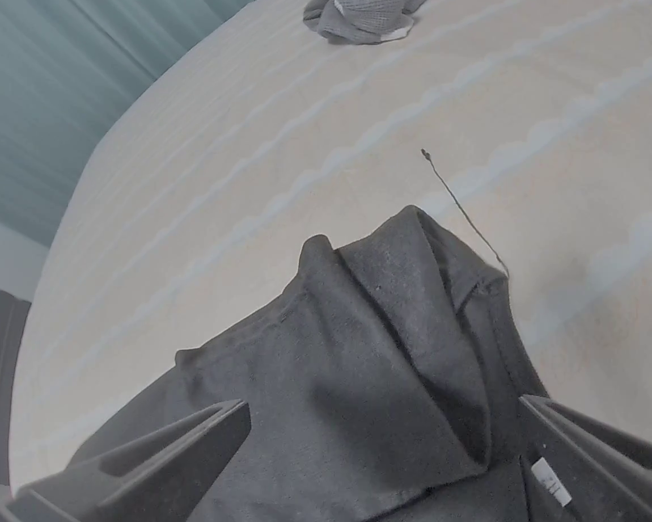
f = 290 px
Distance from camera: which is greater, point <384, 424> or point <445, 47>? point <445, 47>
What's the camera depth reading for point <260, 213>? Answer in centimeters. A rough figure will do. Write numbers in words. twenty-two centimetres
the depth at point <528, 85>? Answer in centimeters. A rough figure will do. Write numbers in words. fourteen centimetres
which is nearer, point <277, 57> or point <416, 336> point <416, 336>
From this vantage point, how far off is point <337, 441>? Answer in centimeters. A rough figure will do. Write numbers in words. eleven centimetres
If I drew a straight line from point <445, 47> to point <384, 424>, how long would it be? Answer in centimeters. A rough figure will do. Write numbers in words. twenty-seven centimetres
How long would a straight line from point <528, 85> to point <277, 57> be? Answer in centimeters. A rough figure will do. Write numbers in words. thirty-three centimetres
